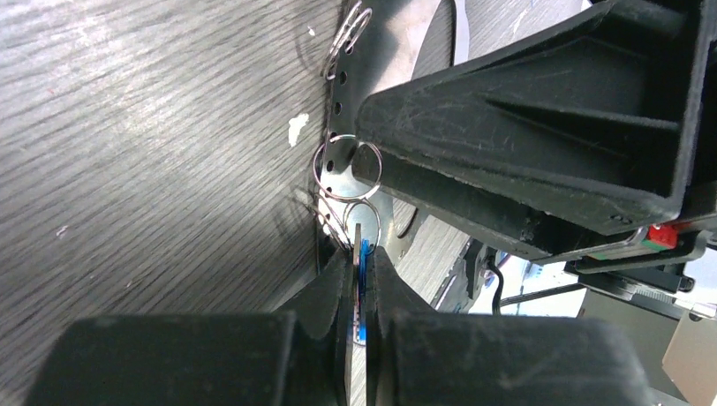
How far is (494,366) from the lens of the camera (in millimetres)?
31

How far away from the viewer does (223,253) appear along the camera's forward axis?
103 millimetres

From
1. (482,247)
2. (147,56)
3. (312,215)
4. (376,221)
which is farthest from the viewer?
(482,247)

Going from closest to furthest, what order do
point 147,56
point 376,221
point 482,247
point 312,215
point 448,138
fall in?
point 147,56, point 448,138, point 312,215, point 376,221, point 482,247

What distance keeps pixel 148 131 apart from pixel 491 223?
108mm

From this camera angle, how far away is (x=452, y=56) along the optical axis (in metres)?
0.192

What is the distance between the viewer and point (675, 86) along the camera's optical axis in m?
0.095

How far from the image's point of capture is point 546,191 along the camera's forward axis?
0.091 m

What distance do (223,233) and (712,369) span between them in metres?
1.089

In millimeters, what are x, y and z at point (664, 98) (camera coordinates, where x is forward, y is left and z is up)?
(97, -79, 27)

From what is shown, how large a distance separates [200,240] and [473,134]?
0.246ft

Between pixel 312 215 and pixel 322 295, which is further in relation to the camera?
pixel 312 215

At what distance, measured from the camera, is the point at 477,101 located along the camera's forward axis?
0.101 meters

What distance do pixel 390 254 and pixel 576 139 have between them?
0.112m

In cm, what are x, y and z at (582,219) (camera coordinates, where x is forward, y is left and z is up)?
(9.7, -5.8, -0.4)

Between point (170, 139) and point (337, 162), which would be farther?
point (337, 162)

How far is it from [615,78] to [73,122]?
0.128 metres

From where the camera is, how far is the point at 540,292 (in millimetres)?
368

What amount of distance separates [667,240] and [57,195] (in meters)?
0.139

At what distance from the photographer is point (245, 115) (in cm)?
9.7

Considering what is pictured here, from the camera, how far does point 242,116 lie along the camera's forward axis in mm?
96

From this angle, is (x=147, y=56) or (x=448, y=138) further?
(x=448, y=138)

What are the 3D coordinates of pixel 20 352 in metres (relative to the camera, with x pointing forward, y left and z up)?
(0.070, 0.062, -0.027)
